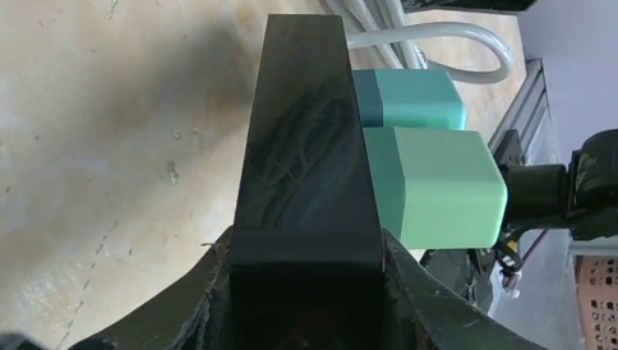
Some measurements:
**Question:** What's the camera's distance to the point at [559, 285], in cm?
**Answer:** Roughly 80.3 centimeters

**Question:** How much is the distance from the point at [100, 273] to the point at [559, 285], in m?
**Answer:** Roughly 0.766 meters

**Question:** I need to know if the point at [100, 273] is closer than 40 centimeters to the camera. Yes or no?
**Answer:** Yes

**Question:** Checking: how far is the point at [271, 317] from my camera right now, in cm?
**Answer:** Roughly 11.4 centimeters

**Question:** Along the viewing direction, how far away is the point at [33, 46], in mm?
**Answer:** Roughly 170 millimeters

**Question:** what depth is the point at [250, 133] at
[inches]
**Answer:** Roughly 5.9 inches

